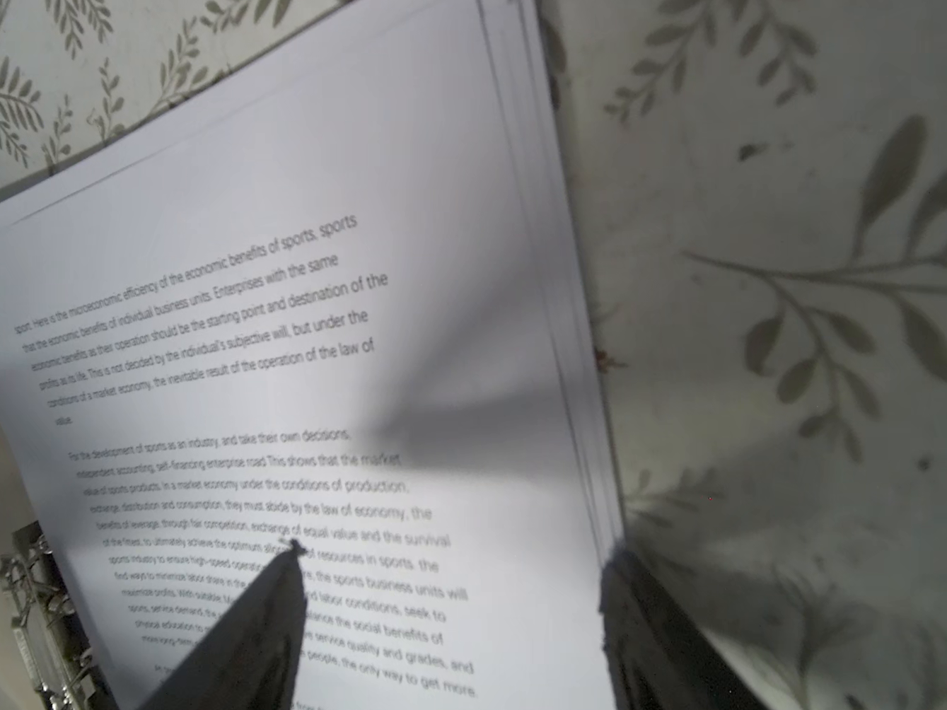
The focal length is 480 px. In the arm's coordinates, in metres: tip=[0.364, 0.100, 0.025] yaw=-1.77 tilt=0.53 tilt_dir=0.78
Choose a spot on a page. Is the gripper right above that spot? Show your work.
Page: at (257, 334)
Spot straight below the gripper: (480, 536)
Error right in the picture ~ -0.061 m
Error up in the picture ~ 0.039 m
Picture right, in the arm's axes = (cos(yaw), sin(yaw)) = (cos(-1.77), sin(-1.77)) = (-0.198, -0.980)
Picture up, in the arm's axes = (-sin(yaw), cos(yaw)) = (0.980, -0.198)
Move = error right * picture right + error up * picture up = -0.061 * (-0.198, -0.980) + 0.039 * (0.980, -0.198) = (0.050, 0.052) m
Target = tip + move = (0.364, 0.100) + (0.050, 0.052) = (0.414, 0.152) m
Distance to move = sqrt(0.050**2 + 0.052**2) = 0.072 m
Lined up (within 0.02 m)? 0.072 >= 0.02, so no
